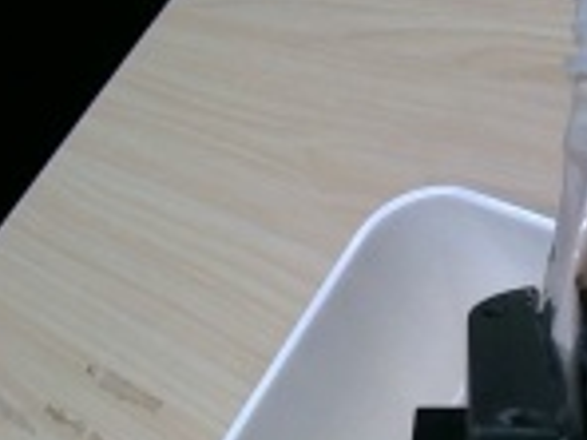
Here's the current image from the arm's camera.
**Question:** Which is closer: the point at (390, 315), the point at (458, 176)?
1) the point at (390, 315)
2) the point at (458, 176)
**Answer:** 1

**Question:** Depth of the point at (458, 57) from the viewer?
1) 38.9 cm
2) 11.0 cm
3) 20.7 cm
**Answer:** 1

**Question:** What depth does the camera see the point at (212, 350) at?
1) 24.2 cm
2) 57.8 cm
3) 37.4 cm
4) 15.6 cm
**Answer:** 3

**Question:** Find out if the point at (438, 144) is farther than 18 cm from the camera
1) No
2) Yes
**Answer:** 2

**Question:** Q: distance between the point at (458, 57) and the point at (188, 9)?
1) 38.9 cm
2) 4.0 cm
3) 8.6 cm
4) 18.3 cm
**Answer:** 4

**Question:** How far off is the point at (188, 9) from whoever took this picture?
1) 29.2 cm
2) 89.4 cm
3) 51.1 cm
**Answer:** 3

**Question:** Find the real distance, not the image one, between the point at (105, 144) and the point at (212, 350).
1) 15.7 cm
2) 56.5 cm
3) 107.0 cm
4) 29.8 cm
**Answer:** 1

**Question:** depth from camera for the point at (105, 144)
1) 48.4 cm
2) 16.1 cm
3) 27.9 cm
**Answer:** 1

